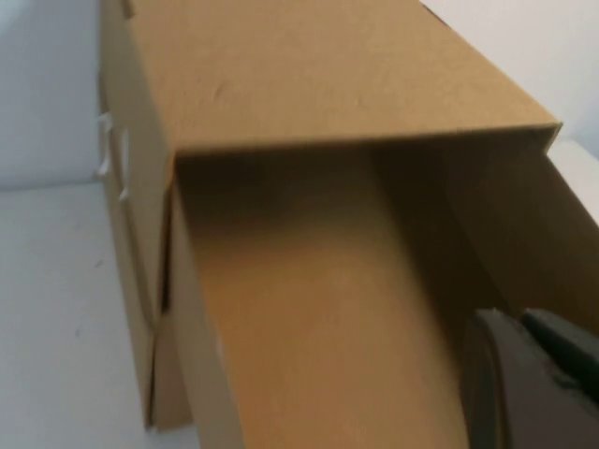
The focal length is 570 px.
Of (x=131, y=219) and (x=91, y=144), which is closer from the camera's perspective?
(x=131, y=219)

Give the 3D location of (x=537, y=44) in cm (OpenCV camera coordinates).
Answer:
(32.3, -24.9, 75.7)

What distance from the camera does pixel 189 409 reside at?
18.20 inches

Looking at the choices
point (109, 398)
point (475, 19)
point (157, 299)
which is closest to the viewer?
point (157, 299)

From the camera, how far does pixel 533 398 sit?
8.2 cm

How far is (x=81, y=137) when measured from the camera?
2.024 feet

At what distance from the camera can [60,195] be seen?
65.0 centimetres

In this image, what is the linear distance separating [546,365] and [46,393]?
475mm

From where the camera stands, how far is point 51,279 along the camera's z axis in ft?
1.850

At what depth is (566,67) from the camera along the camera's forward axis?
31.97 inches

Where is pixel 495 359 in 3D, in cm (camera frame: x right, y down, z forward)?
(3.3, 2.1, 9.5)

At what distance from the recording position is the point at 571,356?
0.095m

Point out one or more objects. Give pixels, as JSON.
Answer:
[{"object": "drawer floor", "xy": [309, 309]}]

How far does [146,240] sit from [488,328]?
0.298m

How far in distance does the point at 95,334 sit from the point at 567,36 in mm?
697

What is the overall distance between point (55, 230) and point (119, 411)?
0.228 m

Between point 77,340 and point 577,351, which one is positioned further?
point 77,340

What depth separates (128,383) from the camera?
19.64 inches
